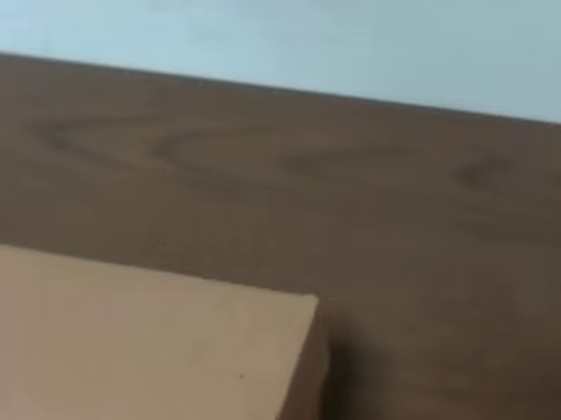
pixel (x=499, y=155) distance from viewpoint (centimetres) = 59.3
deeper of pixel (x=398, y=303) and pixel (x=455, y=79) = pixel (x=455, y=79)
pixel (x=354, y=345) depth from viewpoint (centimetres) = 45.4
pixel (x=423, y=56) camera distance (centimetres) = 61.9
